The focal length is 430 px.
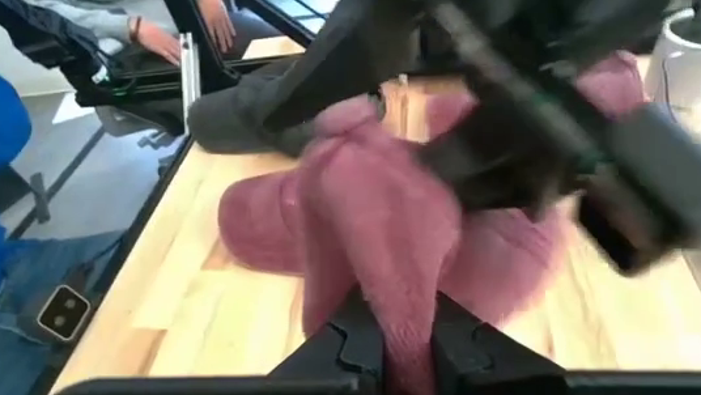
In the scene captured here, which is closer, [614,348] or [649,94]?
[614,348]

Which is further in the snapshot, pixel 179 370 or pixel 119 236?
pixel 119 236

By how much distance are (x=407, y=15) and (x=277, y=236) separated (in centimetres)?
29.8

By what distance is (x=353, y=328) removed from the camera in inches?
2.79

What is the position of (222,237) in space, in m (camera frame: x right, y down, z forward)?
(-0.138, 0.043, 0.456)

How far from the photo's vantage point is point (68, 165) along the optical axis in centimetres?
247.9

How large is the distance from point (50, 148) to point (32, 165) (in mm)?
160

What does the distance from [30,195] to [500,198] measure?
2803mm

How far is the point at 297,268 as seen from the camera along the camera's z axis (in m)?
0.43

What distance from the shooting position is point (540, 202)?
0.473ft

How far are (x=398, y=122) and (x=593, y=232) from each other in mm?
461

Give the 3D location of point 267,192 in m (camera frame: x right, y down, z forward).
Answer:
(-0.089, -0.004, 0.457)

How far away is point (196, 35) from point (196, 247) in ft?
1.18

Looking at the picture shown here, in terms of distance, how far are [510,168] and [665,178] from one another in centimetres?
5.0

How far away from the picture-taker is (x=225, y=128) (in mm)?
599

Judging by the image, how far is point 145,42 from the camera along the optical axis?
1290 millimetres

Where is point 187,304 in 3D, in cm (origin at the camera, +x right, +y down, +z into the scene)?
(-16.9, 11.1, 43.6)

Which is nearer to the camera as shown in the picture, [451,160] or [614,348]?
[451,160]

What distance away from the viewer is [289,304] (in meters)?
0.41

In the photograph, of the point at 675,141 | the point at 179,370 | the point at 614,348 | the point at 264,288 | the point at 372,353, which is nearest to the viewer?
the point at 372,353

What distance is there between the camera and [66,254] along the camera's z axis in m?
0.61

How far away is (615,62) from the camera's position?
459 millimetres

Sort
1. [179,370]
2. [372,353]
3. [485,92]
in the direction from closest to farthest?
[372,353], [485,92], [179,370]
